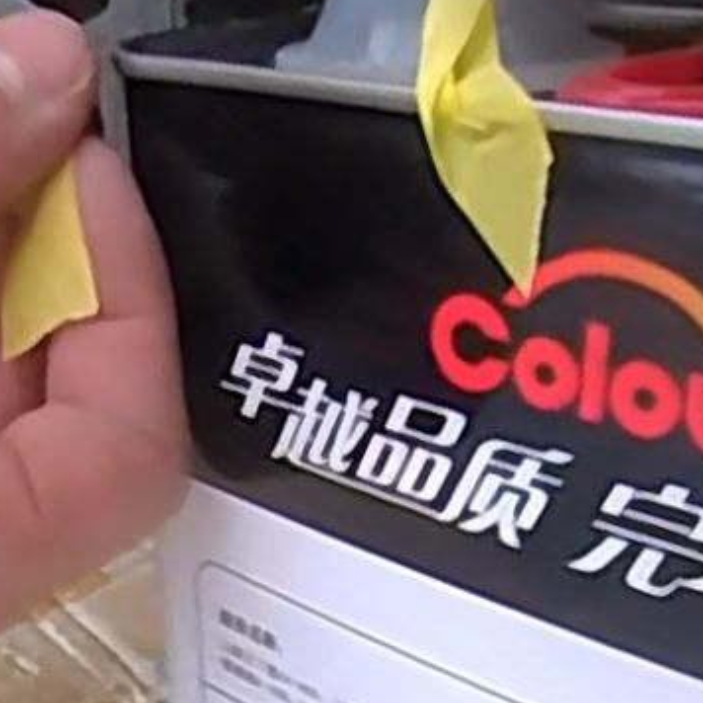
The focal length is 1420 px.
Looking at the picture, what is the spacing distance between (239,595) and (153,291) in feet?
0.148

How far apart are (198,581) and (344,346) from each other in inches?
1.66

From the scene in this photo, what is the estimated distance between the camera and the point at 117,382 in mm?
182

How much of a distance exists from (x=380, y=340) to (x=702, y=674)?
0.082 m

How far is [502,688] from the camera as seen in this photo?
16.7 cm

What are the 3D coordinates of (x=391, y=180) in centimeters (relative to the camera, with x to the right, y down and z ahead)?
(0.6, -2.6, 22.3)

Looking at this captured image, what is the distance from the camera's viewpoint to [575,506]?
15.3 cm

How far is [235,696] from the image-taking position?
0.673ft

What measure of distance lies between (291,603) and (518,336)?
56mm

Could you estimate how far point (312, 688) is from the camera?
191mm

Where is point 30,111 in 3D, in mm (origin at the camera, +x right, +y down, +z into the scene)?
(-40, -30, 179)

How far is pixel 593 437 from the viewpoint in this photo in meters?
0.150

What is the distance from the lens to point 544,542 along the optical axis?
0.157 meters

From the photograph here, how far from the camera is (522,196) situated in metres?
0.148

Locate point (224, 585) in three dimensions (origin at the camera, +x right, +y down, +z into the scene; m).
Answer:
(-0.018, 0.033, 0.200)

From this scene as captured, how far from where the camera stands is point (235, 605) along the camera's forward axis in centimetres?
19.8

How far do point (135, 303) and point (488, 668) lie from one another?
0.065 metres
